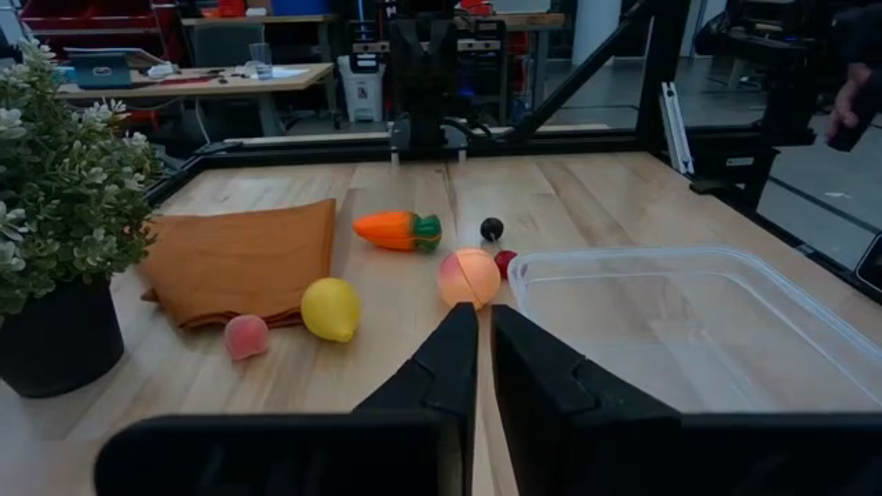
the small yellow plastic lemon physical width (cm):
4
